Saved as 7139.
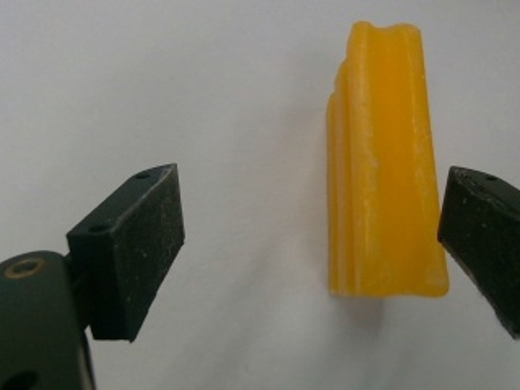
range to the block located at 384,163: 4.9 inches
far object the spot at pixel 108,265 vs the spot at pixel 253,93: the spot at pixel 253,93
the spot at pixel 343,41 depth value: 8.7 inches
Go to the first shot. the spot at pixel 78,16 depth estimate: 9.0 inches
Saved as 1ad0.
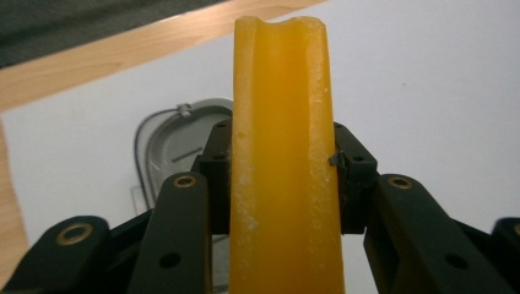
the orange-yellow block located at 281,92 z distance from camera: 3.3 inches
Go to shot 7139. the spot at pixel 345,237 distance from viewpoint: 5.5 inches
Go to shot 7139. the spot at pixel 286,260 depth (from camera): 7.2 inches
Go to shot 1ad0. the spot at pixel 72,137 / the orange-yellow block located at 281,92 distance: 8.5 inches
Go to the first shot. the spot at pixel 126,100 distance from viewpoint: 8.4 inches
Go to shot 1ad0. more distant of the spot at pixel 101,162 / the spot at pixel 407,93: the spot at pixel 407,93
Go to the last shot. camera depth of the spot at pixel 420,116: 10.3 inches
